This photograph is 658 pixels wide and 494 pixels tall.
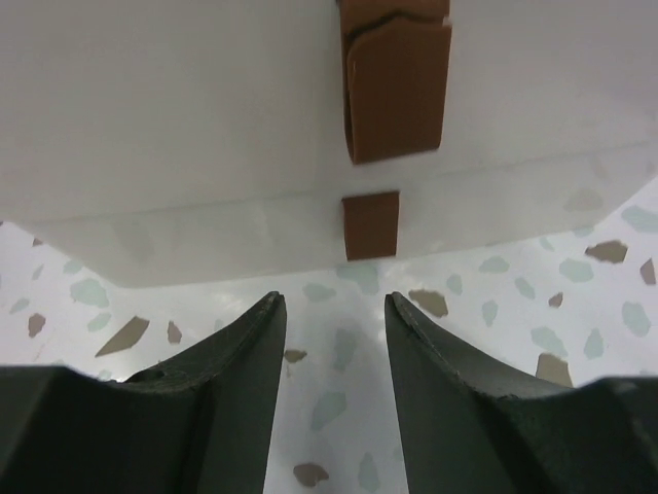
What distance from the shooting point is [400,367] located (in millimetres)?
115

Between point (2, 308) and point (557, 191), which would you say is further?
point (2, 308)

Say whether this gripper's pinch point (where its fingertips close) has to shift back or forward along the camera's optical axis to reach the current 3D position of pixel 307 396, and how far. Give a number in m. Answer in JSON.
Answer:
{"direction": "forward", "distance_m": 0.025}

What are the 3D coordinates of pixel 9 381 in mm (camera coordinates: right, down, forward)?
(-27, 11, 33)

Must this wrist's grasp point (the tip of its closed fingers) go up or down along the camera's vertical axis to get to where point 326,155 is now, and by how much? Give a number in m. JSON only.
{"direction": "up", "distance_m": 0.047}

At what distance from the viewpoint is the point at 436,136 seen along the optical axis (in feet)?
0.296

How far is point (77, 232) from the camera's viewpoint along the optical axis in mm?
145

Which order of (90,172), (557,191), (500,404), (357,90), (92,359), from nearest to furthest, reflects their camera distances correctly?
(500,404) < (357,90) < (90,172) < (557,191) < (92,359)

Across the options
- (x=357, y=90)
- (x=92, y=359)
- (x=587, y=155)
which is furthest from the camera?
(x=92, y=359)

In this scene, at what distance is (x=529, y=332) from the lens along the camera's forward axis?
0.181 metres

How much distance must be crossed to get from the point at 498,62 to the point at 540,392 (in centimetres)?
8.4

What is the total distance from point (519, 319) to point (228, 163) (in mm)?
144

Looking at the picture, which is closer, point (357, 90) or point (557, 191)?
point (357, 90)

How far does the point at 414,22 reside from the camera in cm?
7.2

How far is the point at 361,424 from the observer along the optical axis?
17.0 centimetres

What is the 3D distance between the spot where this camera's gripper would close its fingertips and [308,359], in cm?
4.4

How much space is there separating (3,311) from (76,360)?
49 millimetres

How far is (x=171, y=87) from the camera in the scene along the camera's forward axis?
0.305ft

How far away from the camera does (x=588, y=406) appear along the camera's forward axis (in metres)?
0.035

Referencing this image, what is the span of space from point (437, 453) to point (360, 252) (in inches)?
3.87

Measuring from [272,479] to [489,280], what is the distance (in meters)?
0.129

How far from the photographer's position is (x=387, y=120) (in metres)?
0.086

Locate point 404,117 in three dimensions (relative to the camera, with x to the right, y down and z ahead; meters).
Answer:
(0.014, -0.029, 0.086)

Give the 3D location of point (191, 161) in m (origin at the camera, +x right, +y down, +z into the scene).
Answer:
(-0.042, -0.027, 0.116)

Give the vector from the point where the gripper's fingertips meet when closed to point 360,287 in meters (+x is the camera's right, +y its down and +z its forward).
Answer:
(0.012, -0.002, 0.044)

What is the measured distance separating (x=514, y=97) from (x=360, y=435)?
5.41 inches

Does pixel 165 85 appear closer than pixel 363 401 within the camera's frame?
Yes
